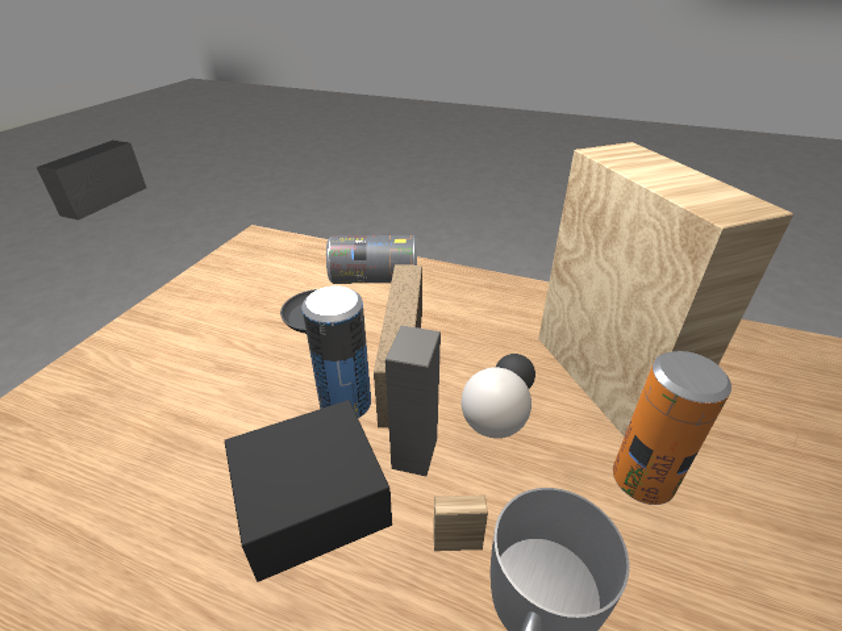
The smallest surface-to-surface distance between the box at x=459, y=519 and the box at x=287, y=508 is 3 centimetres.
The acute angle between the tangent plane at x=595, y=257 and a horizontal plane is 90°.
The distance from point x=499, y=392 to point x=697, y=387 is 16 centimetres.
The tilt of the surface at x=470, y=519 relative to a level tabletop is 89°.
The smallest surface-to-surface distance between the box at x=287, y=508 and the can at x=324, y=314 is 2 centimetres.
